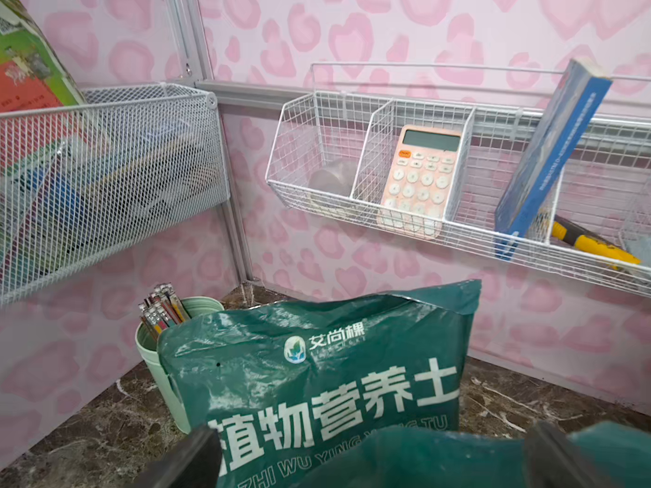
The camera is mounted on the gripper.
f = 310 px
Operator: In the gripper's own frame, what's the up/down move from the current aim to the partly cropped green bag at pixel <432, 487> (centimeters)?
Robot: 4.8 cm down
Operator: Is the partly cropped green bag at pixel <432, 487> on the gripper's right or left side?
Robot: right
